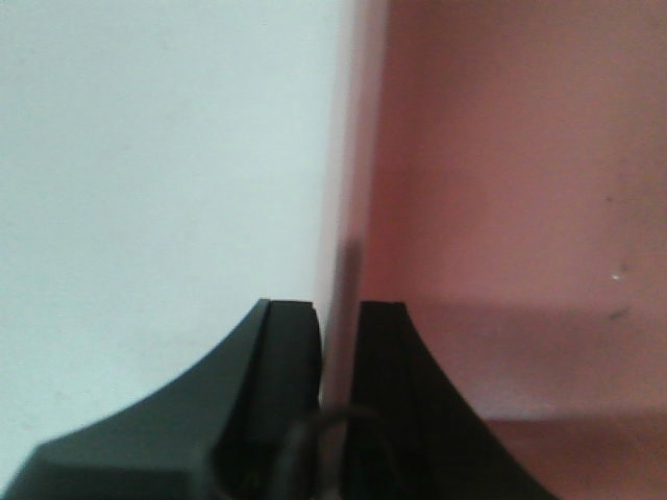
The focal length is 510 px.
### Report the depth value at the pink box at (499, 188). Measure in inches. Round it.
7 inches

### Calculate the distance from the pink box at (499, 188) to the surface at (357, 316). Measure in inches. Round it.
4 inches

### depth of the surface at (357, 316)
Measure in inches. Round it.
4 inches

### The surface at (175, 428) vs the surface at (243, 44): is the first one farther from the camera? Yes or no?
no

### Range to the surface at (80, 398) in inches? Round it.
8 inches

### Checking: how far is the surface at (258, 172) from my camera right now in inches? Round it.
7 inches

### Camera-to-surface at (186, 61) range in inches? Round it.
7 inches

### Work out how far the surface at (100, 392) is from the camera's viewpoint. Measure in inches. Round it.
8 inches

